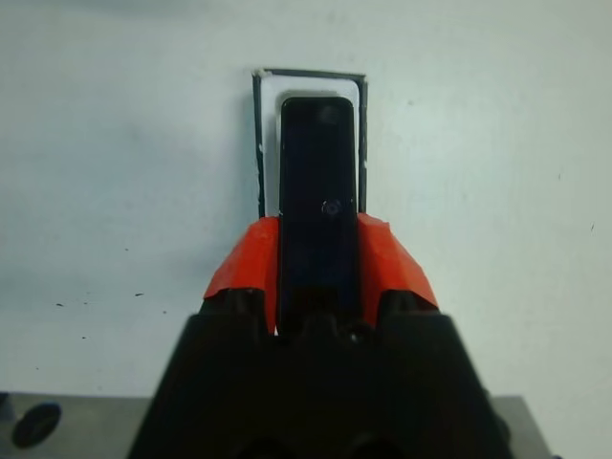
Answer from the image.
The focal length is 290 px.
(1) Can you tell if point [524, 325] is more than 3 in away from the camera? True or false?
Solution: True
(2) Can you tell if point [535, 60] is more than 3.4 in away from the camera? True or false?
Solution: True
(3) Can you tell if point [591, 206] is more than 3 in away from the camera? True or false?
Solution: True
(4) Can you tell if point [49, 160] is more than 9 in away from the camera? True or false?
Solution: False
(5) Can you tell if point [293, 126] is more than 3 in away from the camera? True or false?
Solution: True
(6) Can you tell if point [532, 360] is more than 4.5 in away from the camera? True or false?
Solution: True
